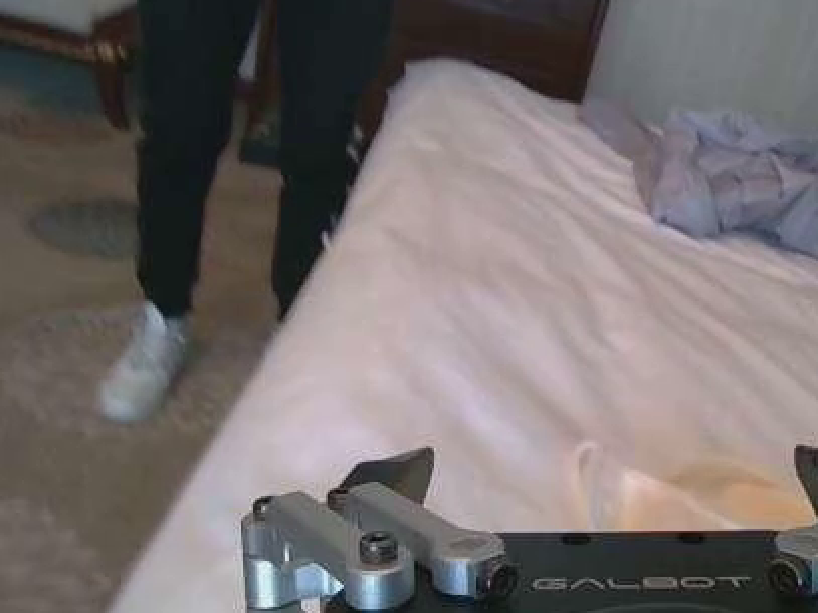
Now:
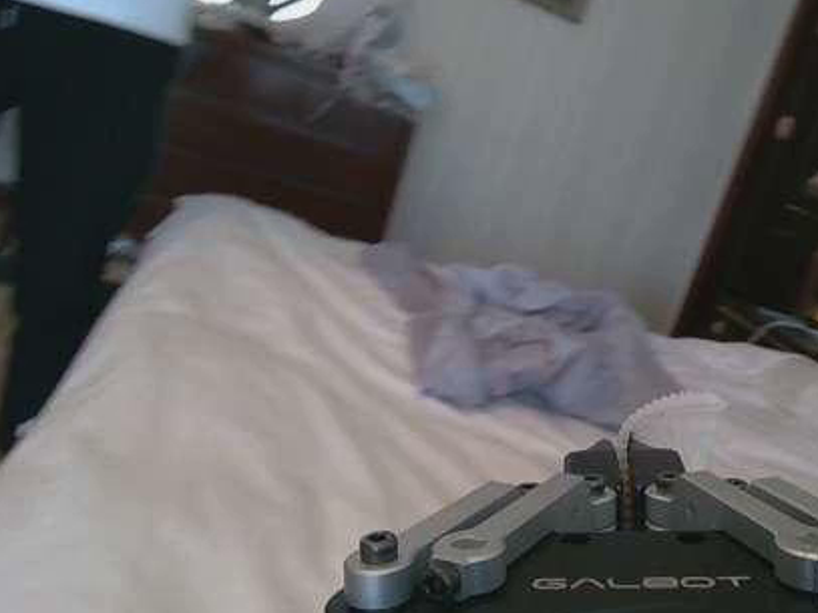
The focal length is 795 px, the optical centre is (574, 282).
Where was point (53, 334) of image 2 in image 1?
[316, 187]
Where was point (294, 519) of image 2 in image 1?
[571, 301]
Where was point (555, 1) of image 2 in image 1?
out of view
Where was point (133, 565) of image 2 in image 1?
[454, 317]
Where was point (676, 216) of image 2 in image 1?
out of view
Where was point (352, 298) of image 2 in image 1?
[577, 145]
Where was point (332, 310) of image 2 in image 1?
[562, 154]
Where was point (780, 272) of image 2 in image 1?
out of view
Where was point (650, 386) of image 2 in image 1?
out of view
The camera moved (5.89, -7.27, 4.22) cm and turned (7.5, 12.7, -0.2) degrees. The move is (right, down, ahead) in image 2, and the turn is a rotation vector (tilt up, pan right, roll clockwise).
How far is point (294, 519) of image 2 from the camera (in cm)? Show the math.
In image 1: (571, 301)
Lens distortion: small
Corrected for the turn = (571, 301) rotated by (-7.5, -12.7, 0.2) degrees = (390, 408)
Disparity in y = 408 - 519 = -111 px
Pixels from centre = 408 - 282 = 126 px
Depth = (focal length * move down - pixels from centre * move ahead) / disparity = (795 * (-7.27) - 126 * 4.22) / (-111) = (-5779.65 - 531.72) / (-111) = -6311.37 / (-111) = 56.9 cm
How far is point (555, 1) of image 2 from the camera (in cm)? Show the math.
In image 1: out of view, so can't triangulate
Estimated depth ≈ 331.1 cm
